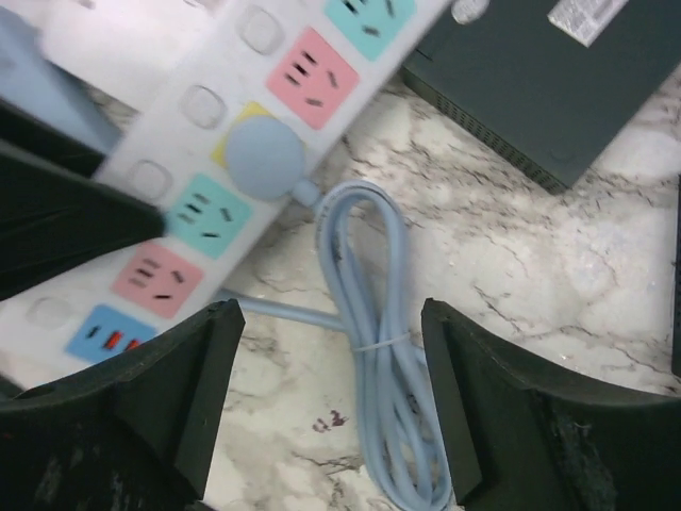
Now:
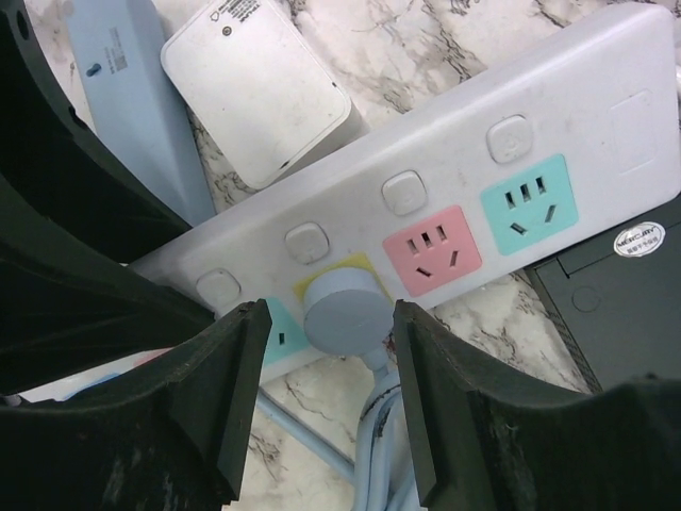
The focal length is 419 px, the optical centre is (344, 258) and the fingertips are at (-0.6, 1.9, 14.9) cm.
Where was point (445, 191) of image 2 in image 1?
[292, 17]
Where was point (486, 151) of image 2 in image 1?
out of view
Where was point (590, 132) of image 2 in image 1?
out of view
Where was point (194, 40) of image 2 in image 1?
[66, 23]
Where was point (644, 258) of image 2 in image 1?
[483, 18]
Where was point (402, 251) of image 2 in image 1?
[286, 88]
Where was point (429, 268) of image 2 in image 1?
[317, 97]
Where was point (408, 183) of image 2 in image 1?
[258, 20]
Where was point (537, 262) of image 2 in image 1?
[404, 59]
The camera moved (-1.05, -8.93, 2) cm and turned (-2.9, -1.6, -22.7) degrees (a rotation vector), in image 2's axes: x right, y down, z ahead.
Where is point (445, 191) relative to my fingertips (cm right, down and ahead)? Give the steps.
Match in image 1: (292, 17)
Lens distortion: small
Without the rotation = (292, 17) rotated by (2.9, 1.6, 22.7) degrees = (406, -11)
Shift in y = -11 - 191 = -202 px
Pixels from centre = -11 - 258 = -269 px
Depth = (focal length * move down - pixels from centre * move ahead) / shift = (419 * (-8.93) - (-269) * 2) / (-202) = (-3741.67 - (-538)) / (-202) = -3203.67 / (-202) = 15.9 cm
Right of the camera = (x - centre x) * depth / focal length = (445 - 344) * 15.9 / 419 = 3.8 cm
Down from the camera = (y - centre y) * depth / focal length = (191 - 258) * 15.9 / 419 = -2.5 cm
From the fingertips = (right, down, depth) - fingertips = (3.8, -2.5, 15.9) - (-0.6, 1.9, 14.9) = (4.4, -4.4, 1.0) cm
Between the fingers? no
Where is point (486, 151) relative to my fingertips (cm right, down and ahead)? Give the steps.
Match in image 1: out of view, so can't triangulate
Depth by eye ≈ 15.1 cm
Right of the camera = (x - centre x) * depth / focal length = (486 - 344) * 15.1 / 419 = 5.1 cm
Down from the camera = (y - centre y) * depth / focal length = (151 - 258) * 15.1 / 419 = -3.9 cm
From the fingertips = (right, down, depth) - fingertips = (5.1, -3.9, 15.1) - (-0.6, 1.9, 14.9) = (5.7, -5.8, 0.2) cm
Between the fingers? no
